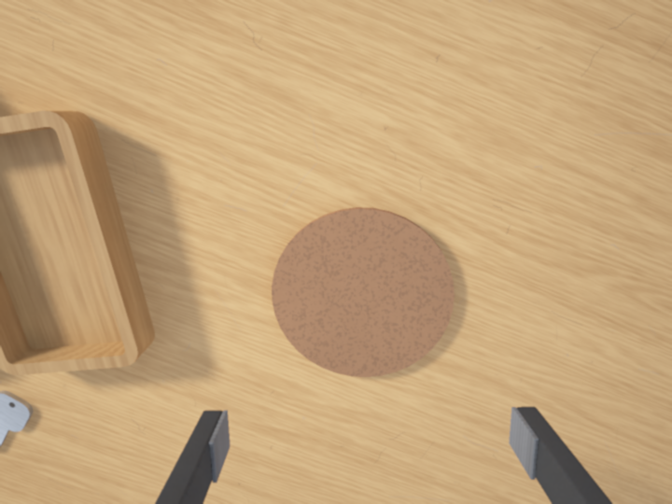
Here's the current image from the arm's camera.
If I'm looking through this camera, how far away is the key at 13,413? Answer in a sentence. The depth is 269mm.
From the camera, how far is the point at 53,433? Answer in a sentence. The point at 53,433 sits about 275mm away.
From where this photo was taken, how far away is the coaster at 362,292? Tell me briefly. Maybe 225mm.
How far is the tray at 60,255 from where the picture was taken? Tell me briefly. Around 233mm.
